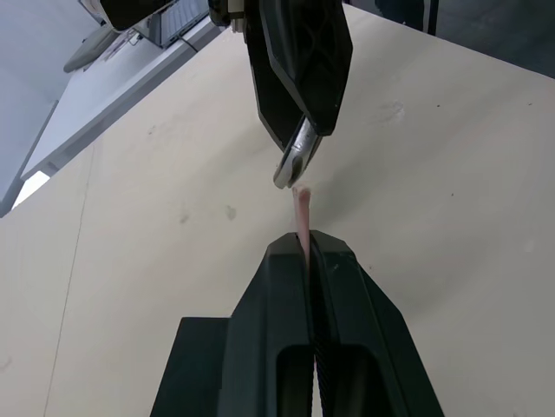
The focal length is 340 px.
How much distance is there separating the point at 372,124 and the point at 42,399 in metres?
0.328

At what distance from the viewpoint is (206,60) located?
52.5 cm

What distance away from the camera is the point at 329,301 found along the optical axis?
6.7 cm

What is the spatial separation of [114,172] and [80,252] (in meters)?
0.129

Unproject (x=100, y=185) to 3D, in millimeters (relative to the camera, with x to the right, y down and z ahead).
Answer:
(-243, -33, 464)

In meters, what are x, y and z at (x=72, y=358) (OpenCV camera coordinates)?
(-0.167, 0.121, 0.275)

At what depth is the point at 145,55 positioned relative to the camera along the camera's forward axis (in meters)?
0.934

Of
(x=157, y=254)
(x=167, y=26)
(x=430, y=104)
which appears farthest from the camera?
(x=167, y=26)

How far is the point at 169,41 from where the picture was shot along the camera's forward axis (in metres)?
0.841

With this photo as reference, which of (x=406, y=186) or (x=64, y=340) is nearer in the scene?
(x=406, y=186)

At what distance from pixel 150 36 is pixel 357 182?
0.848m

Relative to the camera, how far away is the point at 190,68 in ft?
1.788

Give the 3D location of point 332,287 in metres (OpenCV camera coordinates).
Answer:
(0.011, 0.016, 0.069)

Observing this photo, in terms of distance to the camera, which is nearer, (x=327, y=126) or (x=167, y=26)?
(x=327, y=126)

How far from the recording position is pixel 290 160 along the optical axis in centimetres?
12.2

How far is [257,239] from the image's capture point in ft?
0.778

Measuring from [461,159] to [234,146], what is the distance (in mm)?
201

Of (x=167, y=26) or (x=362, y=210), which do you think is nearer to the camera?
(x=362, y=210)

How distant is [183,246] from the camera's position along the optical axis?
0.279m

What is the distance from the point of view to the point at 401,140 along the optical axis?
0.219m

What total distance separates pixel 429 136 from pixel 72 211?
46.0 cm

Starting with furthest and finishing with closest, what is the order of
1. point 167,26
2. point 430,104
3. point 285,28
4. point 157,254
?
point 167,26 > point 157,254 > point 430,104 > point 285,28

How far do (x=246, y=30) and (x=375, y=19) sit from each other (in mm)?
218
